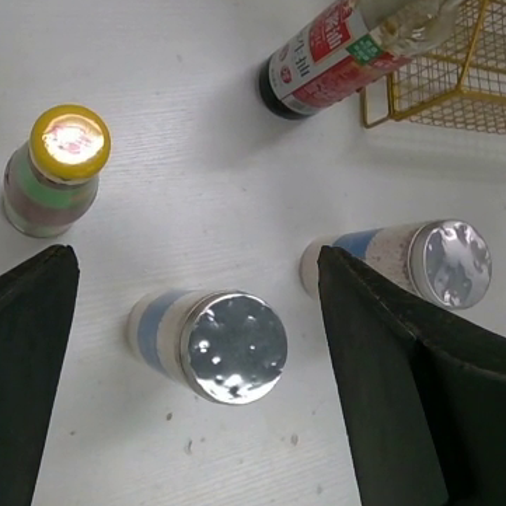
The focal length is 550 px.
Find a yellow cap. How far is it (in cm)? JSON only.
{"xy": [69, 136], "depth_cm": 22.8}
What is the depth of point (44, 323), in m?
0.120
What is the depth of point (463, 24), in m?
0.576
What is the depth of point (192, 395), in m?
0.419
